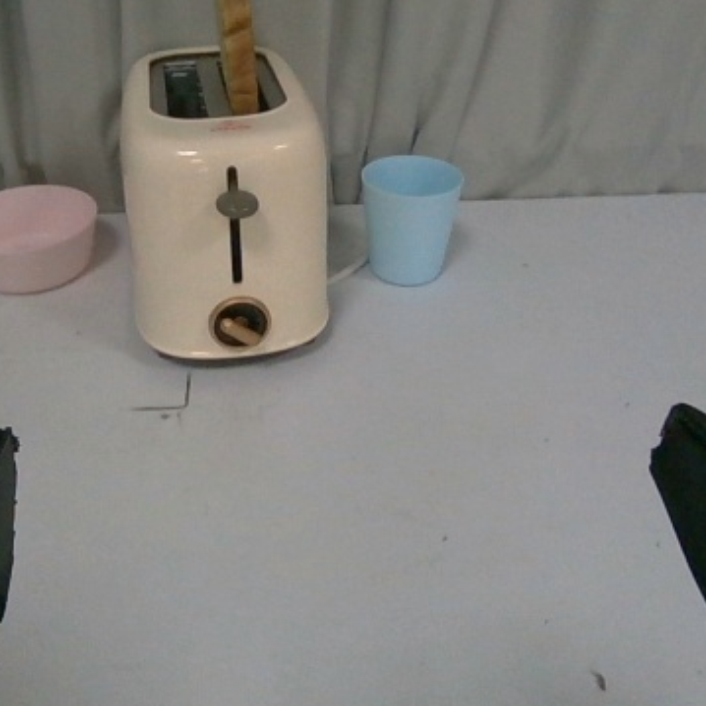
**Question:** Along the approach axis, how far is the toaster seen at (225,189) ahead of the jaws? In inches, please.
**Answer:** 13 inches

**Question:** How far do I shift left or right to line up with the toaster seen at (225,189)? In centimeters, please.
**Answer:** Left 2 centimeters

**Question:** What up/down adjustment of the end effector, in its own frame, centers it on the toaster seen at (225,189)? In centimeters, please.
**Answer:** Down 13 centimeters

